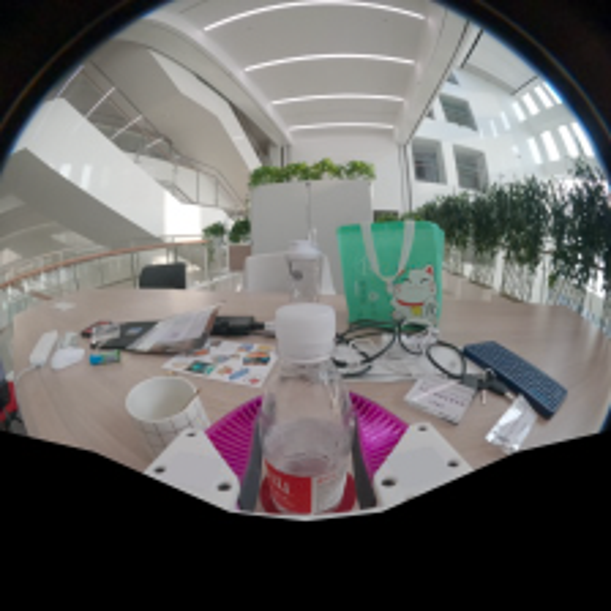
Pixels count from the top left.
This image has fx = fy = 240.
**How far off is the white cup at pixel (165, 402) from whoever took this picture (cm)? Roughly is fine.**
It's about 22 cm away.

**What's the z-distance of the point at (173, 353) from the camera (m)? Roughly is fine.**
The point at (173, 353) sits about 0.44 m away.

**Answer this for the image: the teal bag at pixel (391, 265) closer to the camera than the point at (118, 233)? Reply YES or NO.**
YES.

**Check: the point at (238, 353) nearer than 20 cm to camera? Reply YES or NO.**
NO.

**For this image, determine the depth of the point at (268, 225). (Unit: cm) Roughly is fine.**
Around 290 cm.

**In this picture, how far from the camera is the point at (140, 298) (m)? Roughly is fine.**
I'd say 0.94 m.

